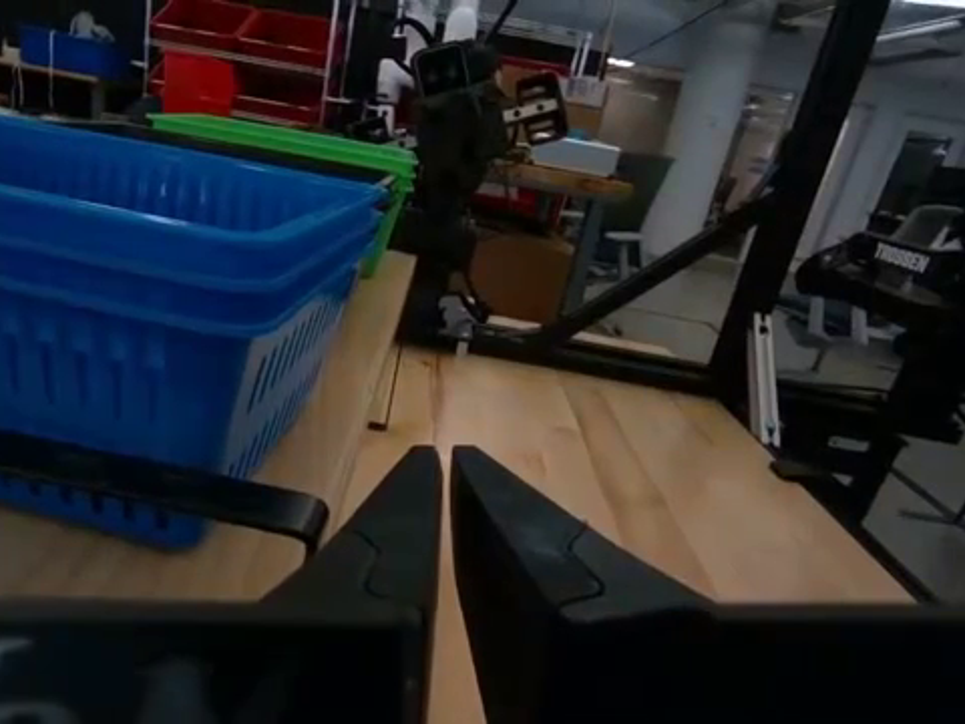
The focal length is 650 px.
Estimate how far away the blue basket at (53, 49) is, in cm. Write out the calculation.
True size: about 67.1 cm
Edge pixels: (20, 42), (125, 62)
Size in the image = sqrt((125 - 20)^2 + (62 - 42)^2) = 107 px
Distance = focal length * true size / size in the image = 650 * 67.1 / 107 = 407.6 cm
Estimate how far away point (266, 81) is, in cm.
426.6
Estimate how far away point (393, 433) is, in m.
0.533
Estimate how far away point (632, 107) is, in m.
4.678
